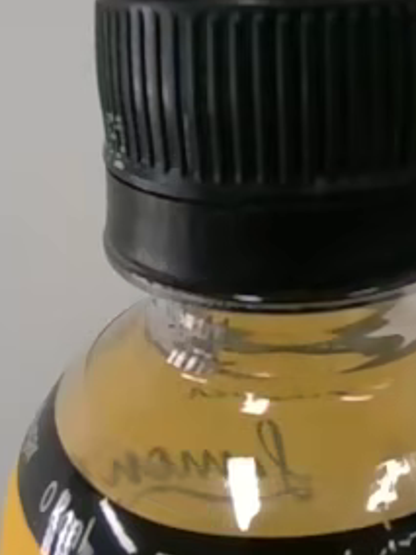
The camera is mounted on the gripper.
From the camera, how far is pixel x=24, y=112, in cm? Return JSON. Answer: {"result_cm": 26.4}
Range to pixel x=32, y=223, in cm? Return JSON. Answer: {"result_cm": 27.3}
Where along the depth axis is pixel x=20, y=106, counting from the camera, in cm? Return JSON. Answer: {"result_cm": 26.4}
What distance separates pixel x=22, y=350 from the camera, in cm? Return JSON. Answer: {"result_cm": 28.9}
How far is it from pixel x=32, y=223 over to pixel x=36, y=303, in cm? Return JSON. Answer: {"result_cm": 2.9}
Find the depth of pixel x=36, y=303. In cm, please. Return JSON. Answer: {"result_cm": 28.2}
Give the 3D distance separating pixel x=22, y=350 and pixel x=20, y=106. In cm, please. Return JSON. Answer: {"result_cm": 8.8}
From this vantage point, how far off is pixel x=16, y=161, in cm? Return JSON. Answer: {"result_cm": 26.8}
